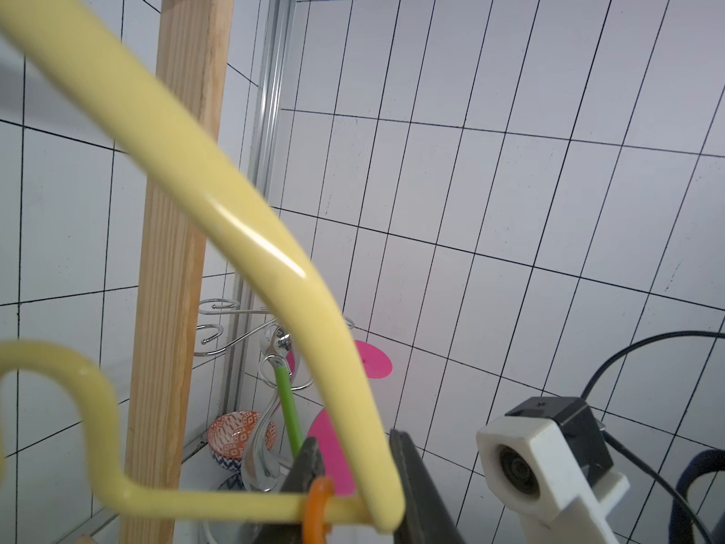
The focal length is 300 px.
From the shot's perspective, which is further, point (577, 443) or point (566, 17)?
point (566, 17)

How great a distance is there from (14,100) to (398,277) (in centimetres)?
47.4

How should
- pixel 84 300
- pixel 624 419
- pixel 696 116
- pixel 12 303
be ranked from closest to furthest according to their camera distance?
pixel 12 303, pixel 84 300, pixel 696 116, pixel 624 419

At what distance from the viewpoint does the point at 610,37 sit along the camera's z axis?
414mm

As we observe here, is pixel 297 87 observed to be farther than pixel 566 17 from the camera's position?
Yes

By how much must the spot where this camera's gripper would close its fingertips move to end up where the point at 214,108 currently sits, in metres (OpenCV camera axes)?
(-0.094, -0.152, 0.102)

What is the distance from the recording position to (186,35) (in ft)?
0.620

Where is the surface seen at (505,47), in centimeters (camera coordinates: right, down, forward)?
(20.3, -30.2, 44.8)

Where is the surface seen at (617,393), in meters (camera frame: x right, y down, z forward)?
(0.364, 0.163, 0.452)

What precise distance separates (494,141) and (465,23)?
0.168m

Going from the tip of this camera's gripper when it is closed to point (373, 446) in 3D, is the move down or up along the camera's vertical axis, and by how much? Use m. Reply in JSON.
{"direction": "up", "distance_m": 0.025}

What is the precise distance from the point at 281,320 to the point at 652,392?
592 mm

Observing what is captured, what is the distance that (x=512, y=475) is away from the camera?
0.130m

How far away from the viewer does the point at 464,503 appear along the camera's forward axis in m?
0.528

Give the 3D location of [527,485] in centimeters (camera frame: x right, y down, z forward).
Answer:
(6.6, 8.0, 12.5)

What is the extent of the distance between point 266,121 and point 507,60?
0.389 m

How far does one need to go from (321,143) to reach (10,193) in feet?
1.297

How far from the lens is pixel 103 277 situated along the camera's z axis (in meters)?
0.351

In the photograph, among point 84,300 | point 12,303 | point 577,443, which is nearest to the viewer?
point 577,443

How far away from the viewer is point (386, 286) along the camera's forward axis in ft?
1.729

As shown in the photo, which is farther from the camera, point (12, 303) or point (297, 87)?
point (297, 87)

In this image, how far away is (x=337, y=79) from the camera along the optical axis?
1.696ft

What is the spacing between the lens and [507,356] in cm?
48.7

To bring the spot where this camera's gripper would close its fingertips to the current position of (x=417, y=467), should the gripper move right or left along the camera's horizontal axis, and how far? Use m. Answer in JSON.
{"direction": "right", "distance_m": 0.017}

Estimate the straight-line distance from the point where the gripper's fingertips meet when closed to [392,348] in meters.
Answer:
0.450

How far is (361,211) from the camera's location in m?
0.527

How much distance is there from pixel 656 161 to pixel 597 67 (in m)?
0.139
